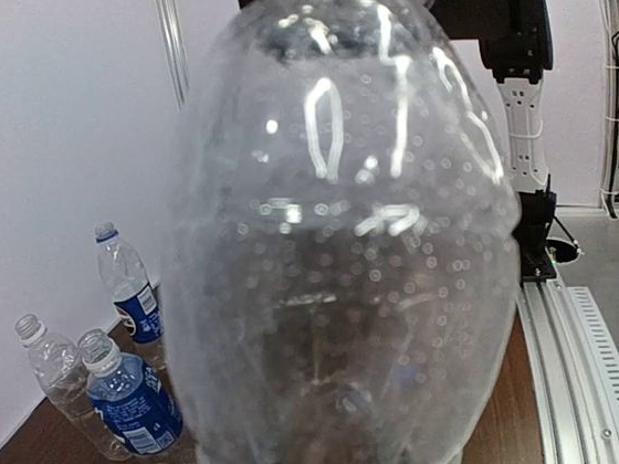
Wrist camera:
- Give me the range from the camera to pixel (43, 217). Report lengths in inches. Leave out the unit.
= 21.2
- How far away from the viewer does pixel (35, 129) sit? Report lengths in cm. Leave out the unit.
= 51.8
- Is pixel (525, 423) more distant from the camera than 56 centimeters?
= no
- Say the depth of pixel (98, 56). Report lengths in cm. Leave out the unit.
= 64.1
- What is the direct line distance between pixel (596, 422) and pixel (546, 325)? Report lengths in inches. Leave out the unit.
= 6.8
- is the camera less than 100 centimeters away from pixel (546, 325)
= yes
